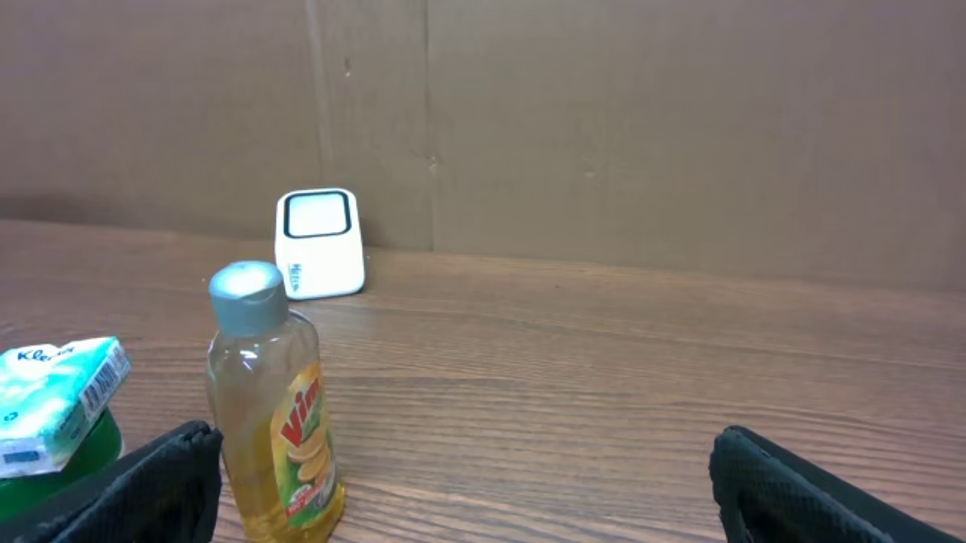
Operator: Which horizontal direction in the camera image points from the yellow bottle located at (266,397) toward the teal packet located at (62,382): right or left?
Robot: left
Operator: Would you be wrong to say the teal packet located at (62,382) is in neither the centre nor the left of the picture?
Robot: yes
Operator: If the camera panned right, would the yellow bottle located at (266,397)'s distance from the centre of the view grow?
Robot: yes
